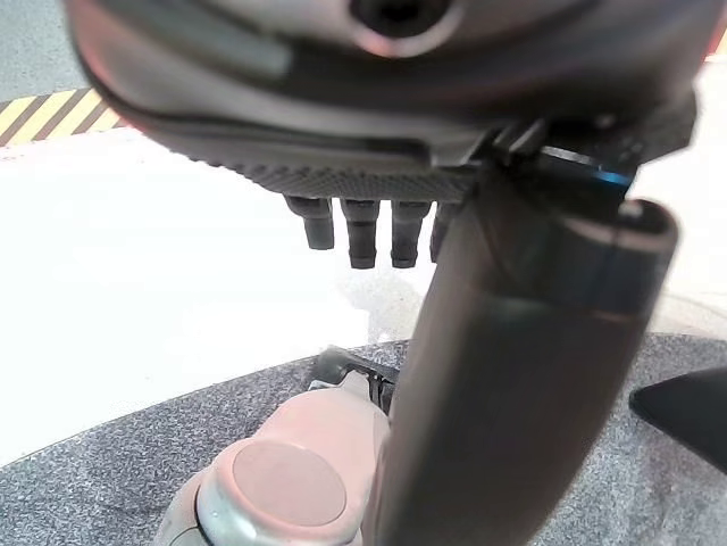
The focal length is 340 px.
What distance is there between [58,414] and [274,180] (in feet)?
1.872

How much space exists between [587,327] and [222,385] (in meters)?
0.501

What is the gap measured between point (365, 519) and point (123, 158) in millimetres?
602

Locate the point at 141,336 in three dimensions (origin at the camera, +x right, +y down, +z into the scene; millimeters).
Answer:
(-327, 67, 475)

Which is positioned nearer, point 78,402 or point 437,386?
point 437,386

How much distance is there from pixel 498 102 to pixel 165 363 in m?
0.539

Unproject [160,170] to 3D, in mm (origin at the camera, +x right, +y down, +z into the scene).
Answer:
(-325, -174, 515)

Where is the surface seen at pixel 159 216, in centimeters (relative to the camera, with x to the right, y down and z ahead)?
(-32.1, -10.3, 50.6)

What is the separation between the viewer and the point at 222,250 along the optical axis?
0.506 m

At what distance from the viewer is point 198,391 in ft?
1.530

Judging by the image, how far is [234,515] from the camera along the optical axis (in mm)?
143

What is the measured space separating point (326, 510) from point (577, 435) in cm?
13.9

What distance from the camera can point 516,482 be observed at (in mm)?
67

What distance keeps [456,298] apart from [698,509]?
0.737m

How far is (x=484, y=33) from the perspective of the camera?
45 millimetres

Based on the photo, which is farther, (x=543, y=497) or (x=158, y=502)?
(x=158, y=502)

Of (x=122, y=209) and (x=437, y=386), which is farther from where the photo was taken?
(x=122, y=209)

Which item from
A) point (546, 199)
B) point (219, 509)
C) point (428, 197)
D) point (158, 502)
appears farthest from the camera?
point (158, 502)

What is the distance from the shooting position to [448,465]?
0.071 m

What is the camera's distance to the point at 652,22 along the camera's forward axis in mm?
43

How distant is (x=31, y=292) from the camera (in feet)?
1.535

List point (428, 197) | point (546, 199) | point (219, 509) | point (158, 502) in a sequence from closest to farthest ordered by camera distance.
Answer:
point (546, 199) → point (428, 197) → point (219, 509) → point (158, 502)

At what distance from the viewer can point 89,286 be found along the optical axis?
1.571 feet
